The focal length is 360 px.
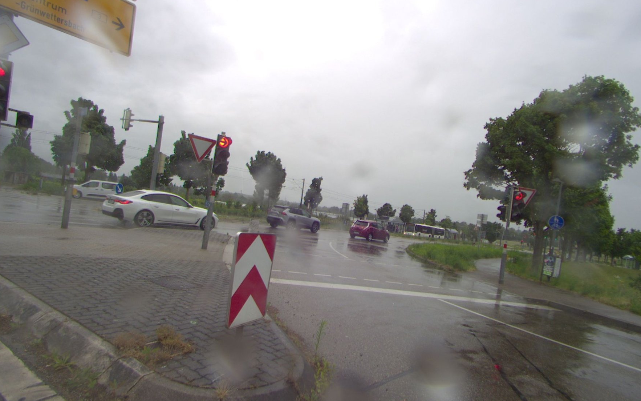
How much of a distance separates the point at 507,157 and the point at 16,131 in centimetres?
1935

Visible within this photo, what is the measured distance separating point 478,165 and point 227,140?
51.9 ft

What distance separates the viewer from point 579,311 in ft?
31.7

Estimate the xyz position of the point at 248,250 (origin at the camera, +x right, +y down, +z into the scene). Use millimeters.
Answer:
(-2442, 1631, 12112)

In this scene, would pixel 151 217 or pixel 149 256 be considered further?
pixel 151 217

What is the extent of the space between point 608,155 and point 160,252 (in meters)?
19.6

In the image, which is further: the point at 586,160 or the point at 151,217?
the point at 586,160

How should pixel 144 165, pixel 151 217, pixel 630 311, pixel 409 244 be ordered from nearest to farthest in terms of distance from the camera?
pixel 630 311, pixel 151 217, pixel 409 244, pixel 144 165

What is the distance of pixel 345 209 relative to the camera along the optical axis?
63.8m

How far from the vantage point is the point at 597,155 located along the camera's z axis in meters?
16.1

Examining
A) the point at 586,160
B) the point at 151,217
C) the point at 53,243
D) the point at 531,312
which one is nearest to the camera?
the point at 53,243

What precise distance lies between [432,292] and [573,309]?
408 centimetres

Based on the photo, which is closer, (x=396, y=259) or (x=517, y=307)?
(x=517, y=307)

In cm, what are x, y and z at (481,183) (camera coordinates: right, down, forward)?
(952, -96, 2119)

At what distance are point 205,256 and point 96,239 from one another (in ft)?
8.99

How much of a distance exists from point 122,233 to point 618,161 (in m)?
21.5

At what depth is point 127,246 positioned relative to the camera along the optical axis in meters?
9.08

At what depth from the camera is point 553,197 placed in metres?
20.2

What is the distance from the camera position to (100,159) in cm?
3710

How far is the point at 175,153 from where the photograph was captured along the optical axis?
44471 mm

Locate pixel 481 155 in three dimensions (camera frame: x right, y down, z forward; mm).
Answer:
(8707, -2317, 19387)

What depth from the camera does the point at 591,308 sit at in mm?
9987

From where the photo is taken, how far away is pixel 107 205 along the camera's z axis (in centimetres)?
1313
